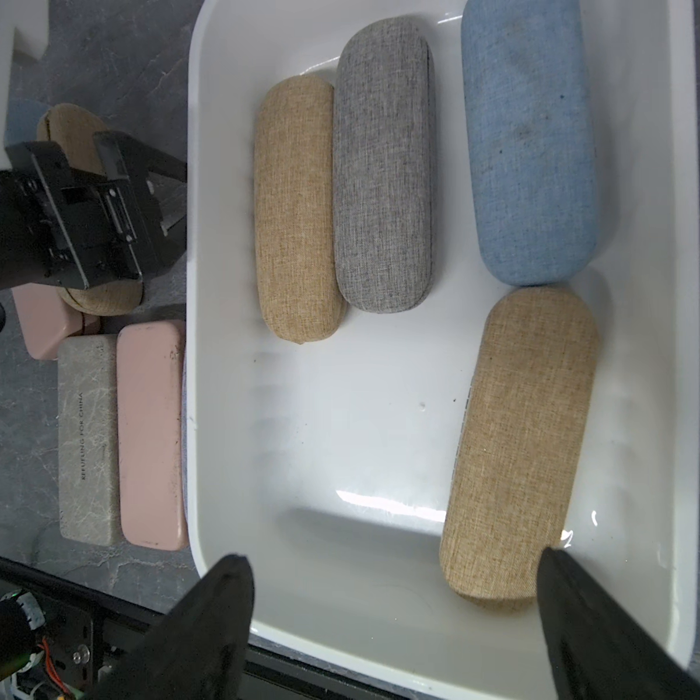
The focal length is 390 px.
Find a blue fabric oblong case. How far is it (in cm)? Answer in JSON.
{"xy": [528, 112], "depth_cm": 19.5}
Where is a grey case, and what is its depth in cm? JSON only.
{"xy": [384, 115], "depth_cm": 22.0}
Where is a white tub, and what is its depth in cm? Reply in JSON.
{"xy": [326, 426], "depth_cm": 27.4}
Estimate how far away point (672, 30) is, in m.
0.149
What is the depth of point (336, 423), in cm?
27.1
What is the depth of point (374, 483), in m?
0.262
